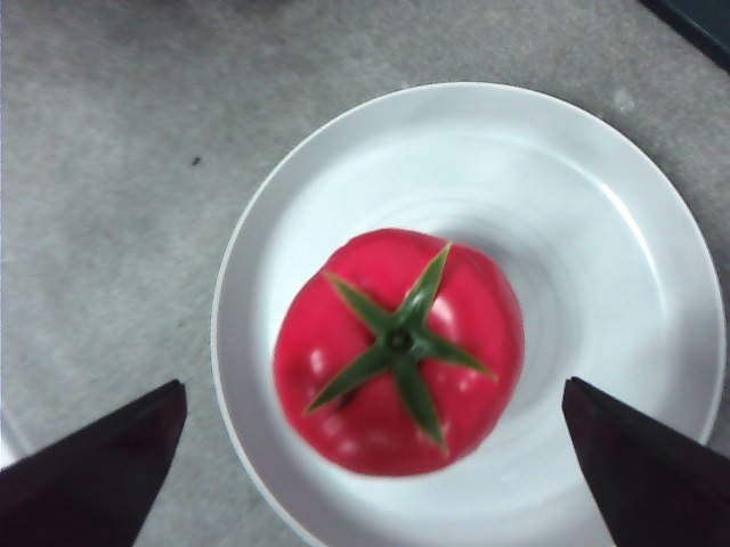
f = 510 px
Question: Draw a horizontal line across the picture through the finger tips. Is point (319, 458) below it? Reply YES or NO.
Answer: YES.

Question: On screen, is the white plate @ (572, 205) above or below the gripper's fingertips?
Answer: The white plate @ (572, 205) appears above the gripper's fingertips in the photo.

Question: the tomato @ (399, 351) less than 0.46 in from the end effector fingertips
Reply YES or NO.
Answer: NO

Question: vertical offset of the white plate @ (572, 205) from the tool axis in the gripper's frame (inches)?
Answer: Shift 1.0 in up.

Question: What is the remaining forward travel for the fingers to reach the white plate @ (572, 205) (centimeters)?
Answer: I'd say 9.0 cm.

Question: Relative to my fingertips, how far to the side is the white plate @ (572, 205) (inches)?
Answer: My estimate is 3.0 in right.

